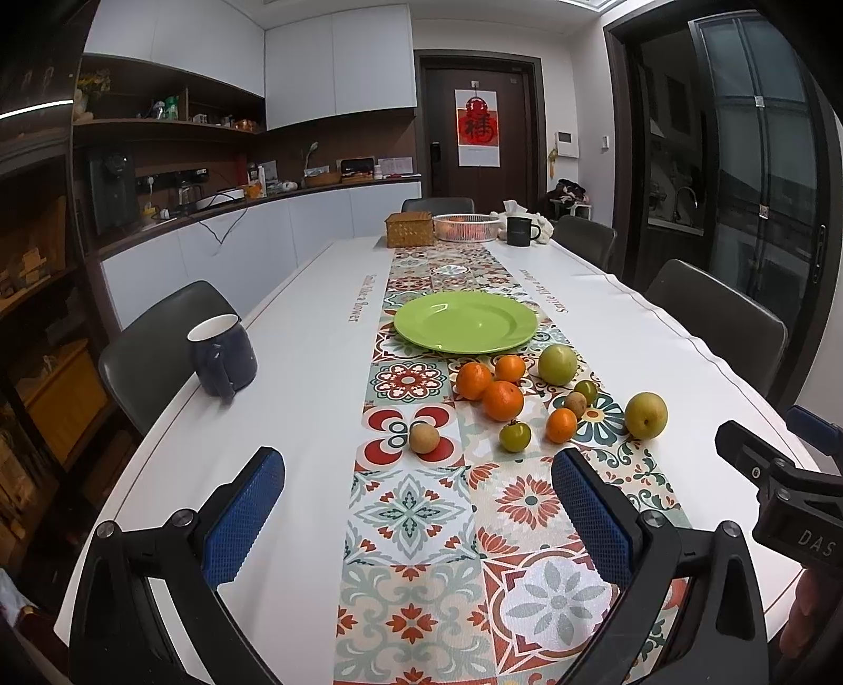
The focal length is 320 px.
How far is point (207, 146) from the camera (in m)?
1.368
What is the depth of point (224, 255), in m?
1.181
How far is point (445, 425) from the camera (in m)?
0.318
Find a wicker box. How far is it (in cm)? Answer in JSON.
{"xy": [408, 229], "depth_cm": 100.5}
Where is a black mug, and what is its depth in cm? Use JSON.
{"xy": [224, 360], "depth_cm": 35.2}
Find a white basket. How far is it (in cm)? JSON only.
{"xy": [449, 227], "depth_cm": 106.5}
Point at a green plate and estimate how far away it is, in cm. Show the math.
Position in the image: (461, 322)
Edges: (393, 323), (537, 323)
Size in pixels = 537 - 393 = 144 px
Actual size ≈ 21.4 cm
Depth = focal length × actual size / size in pixels = 320 × 21.4 / 144 = 47.6 cm
